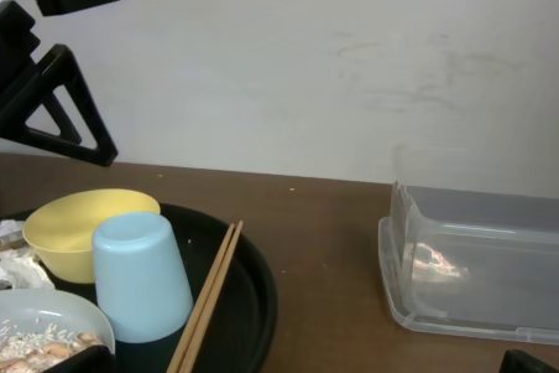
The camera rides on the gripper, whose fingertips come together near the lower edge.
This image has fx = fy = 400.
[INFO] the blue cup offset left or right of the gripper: 12 cm left.
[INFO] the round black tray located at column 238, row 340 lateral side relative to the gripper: Left.
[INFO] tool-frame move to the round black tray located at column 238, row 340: 5 cm left, then 15 cm down, then 18 cm forward.
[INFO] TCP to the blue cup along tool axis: 18 cm.
